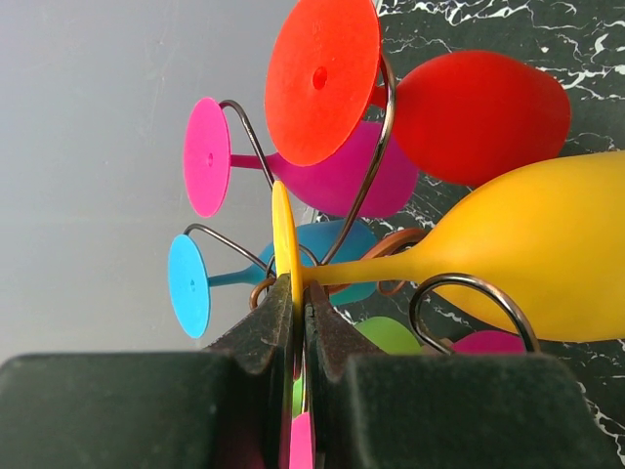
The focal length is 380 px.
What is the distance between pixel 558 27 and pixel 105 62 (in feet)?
1.616

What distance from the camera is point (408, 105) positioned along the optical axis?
0.196 meters

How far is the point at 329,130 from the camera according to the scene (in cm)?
15.5

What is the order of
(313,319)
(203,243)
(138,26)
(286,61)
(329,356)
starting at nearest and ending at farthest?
(329,356)
(313,319)
(286,61)
(138,26)
(203,243)

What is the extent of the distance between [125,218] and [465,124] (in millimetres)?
484

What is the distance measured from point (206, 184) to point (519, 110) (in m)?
0.191

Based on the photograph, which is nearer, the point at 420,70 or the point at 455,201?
the point at 420,70

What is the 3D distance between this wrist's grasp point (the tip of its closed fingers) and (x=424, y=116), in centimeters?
11.4

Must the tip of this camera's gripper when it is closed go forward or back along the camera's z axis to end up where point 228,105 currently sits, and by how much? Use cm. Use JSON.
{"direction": "forward", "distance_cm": 8.2}

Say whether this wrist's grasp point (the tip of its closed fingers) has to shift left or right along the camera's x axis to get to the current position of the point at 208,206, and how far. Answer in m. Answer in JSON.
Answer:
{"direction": "left", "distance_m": 0.061}

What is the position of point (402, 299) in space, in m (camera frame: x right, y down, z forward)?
(0.139, 0.089, 0.545)

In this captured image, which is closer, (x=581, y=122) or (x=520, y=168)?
(x=520, y=168)

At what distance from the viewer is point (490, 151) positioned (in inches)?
8.38

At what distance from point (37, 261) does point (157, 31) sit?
33.6 cm

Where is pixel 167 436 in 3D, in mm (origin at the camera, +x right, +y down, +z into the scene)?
(-11, 15, 29)

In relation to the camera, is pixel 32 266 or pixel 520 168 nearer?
pixel 520 168

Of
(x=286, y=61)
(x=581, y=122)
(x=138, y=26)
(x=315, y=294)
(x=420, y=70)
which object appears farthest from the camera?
(x=138, y=26)

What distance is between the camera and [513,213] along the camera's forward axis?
14.0 centimetres

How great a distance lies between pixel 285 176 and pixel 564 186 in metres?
0.182

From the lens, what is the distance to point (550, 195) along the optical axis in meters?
0.137

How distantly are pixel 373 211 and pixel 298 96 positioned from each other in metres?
0.163

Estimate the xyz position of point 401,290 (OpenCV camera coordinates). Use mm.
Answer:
(137, 77, 546)

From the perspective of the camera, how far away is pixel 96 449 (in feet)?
0.094

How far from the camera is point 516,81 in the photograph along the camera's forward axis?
20.6 cm

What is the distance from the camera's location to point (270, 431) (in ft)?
0.199

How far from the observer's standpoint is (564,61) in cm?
37.7

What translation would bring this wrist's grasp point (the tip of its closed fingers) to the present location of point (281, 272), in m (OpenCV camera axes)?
(-0.007, -0.005, 0.001)
